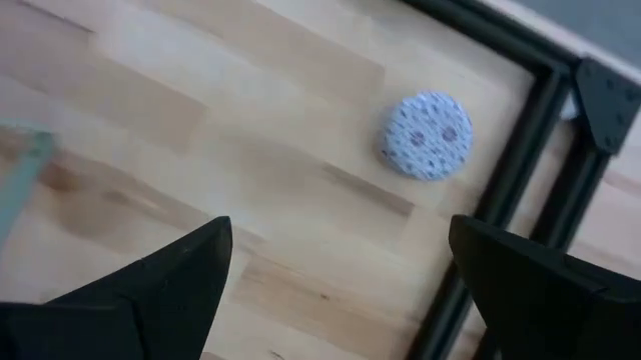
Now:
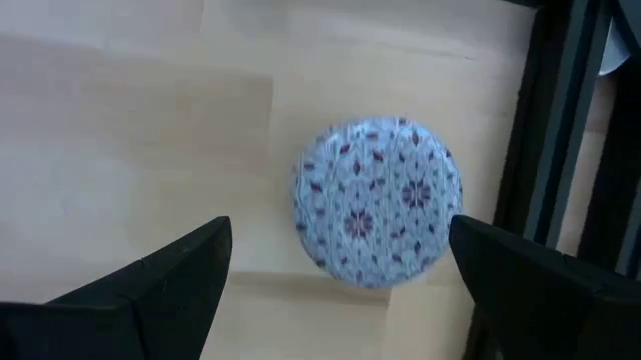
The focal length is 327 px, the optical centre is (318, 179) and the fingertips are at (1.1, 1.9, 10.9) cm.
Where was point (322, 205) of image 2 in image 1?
[403, 123]
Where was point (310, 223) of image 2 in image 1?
[395, 131]
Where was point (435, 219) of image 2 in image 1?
[456, 151]
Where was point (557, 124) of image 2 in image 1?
[530, 137]
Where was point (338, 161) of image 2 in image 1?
[415, 105]
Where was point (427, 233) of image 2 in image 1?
[450, 157]
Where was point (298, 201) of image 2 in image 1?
[392, 118]
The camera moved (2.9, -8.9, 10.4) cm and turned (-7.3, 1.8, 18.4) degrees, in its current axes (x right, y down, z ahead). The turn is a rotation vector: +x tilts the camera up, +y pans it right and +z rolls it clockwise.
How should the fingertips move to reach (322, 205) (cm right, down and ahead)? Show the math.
Match in image 1: (403, 123)
Lens distortion: small
Corrected for the turn = (403, 123) rotated by (7.3, -1.8, -18.4) degrees = (366, 57)
Parallax in y = 57 - 205 = -148 px
Pixels from centre = 57 - 179 = -122 px
Depth = (focal length × move down - pixels from centre × move ahead) / parallax = (327 × (-8.9) - (-122) × 10.4) / (-148) = (-2910.3 - (-1268.8)) / (-148) = -1641.5 / (-148) = 11.1 cm
Right of the camera = (x - centre x) × depth / focal length = (322 - 318) × 11.1 / 327 = 0.1 cm
Down from the camera = (y - centre y) × depth / focal length = (205 - 179) × 11.1 / 327 = 0.9 cm
From the fingertips = (right, down, depth) - fingertips = (0.1, 0.9, 11.1) - (1.1, 1.9, 10.9) = (-1.0, -1.0, 0.2) cm
Would closing now pinch that exact spot? maybe
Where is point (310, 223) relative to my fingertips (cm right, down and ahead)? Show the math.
Match in image 1: (395, 131)
Lens distortion: small
Corrected for the turn = (395, 131) rotated by (7.3, -1.8, -18.4) degrees = (360, 67)
Parallax in y = 67 - 223 = -156 px
Pixels from centre = 67 - 179 = -112 px
Depth = (focal length × move down - pixels from centre × move ahead) / parallax = (327 × (-8.9) - (-112) × 10.4) / (-156) = (-2910.3 - (-1164.8)) / (-156) = -1745.5 / (-156) = 11.2 cm
Right of the camera = (x - centre x) × depth / focal length = (310 - 318) × 11.2 / 327 = -0.3 cm
Down from the camera = (y - centre y) × depth / focal length = (223 - 179) × 11.2 / 327 = 1.5 cm
From the fingertips = (right, down, depth) - fingertips = (-0.3, 1.5, 11.2) - (1.1, 1.9, 10.9) = (-1.4, -0.4, 0.3) cm
Would closing now pinch that exact spot? yes
